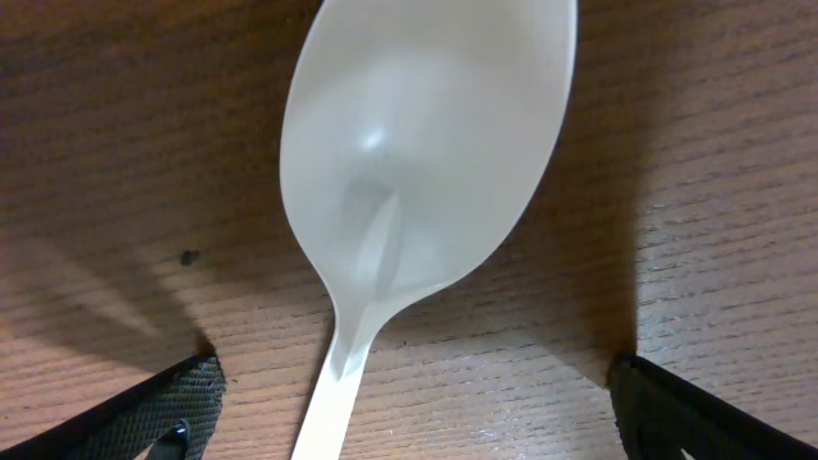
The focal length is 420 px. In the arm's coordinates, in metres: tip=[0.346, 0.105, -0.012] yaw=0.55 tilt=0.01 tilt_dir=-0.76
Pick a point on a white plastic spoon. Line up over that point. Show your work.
White plastic spoon: pixel (427, 100)
Going straight down, the gripper lands at: (407, 374)
Gap right in the image ≈ 0.003 m
Gap up in the image ≈ 0.062 m
Image right, in the arm's axes = (cos(yaw), sin(yaw)) = (cos(0.55), sin(0.55)) = (0.853, 0.523)
Image up, in the arm's axes = (-sin(yaw), cos(yaw)) = (-0.523, 0.853)
Move = gap right × image right + gap up × image up = 0.003 × (0.853, 0.523) + 0.062 × (-0.523, 0.853) = (-0.030, 0.054) m
Goal = tip + move = (0.346, 0.105) + (-0.030, 0.054) = (0.316, 0.159) m
Distance to move = √((-0.030)² + 0.054²) = 0.062 m
Lined up already (within 0.02 m)? 0.062 ≥ 0.02, so no
